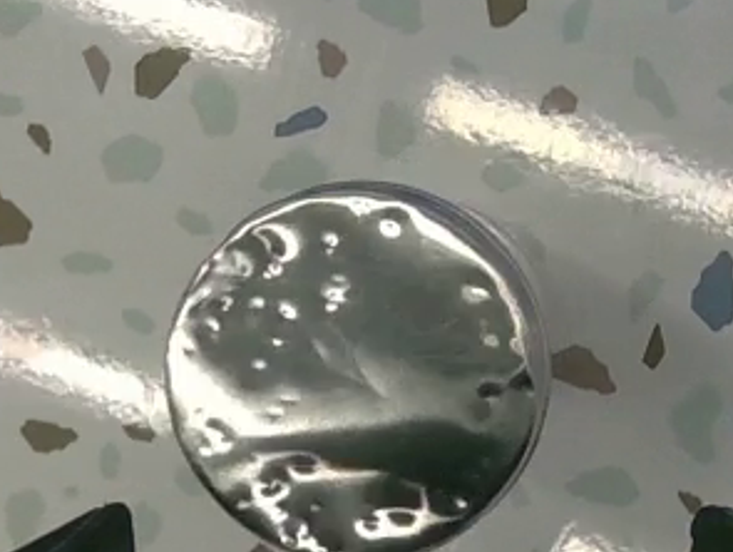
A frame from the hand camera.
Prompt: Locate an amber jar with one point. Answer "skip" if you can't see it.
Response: skip

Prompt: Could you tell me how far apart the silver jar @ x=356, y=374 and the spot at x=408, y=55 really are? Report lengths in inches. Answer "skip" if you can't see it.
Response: 6.6

